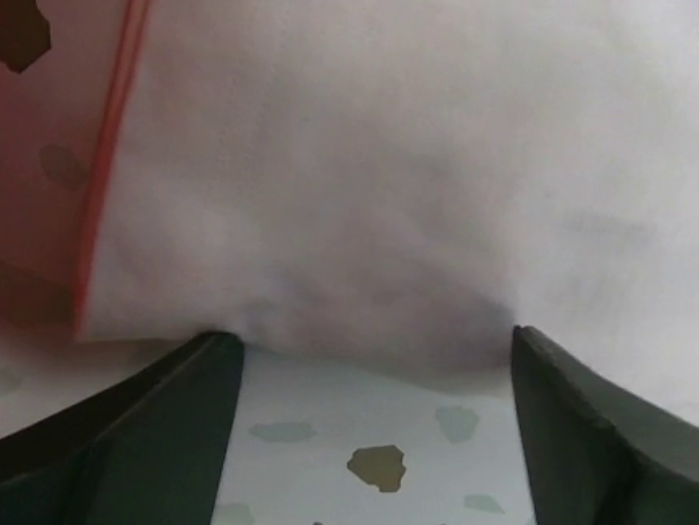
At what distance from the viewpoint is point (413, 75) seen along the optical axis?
5.10 inches

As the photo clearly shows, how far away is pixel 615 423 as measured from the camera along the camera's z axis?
8.6 centimetres

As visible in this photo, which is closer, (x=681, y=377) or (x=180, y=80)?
(x=180, y=80)

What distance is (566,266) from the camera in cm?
15.4

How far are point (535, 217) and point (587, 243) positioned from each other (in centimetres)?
1.6

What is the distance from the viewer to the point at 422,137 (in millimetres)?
136

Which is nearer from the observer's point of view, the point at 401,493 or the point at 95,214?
the point at 95,214

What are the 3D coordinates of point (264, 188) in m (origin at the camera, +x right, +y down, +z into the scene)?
(-0.018, -0.016, 0.138)

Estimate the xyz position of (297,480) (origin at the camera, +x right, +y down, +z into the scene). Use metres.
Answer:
(-0.014, 0.059, 0.177)

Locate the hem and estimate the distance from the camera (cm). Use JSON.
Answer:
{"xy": [300, 328], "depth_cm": 15.5}

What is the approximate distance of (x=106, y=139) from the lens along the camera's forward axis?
0.130m

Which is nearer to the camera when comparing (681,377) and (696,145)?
(696,145)

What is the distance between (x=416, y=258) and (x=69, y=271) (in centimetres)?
7.6

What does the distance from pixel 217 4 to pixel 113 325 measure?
0.075 m

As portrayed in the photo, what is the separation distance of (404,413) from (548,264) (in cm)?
5.5

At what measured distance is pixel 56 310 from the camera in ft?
0.481

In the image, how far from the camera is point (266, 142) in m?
0.133

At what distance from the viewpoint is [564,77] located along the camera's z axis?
5.20 inches
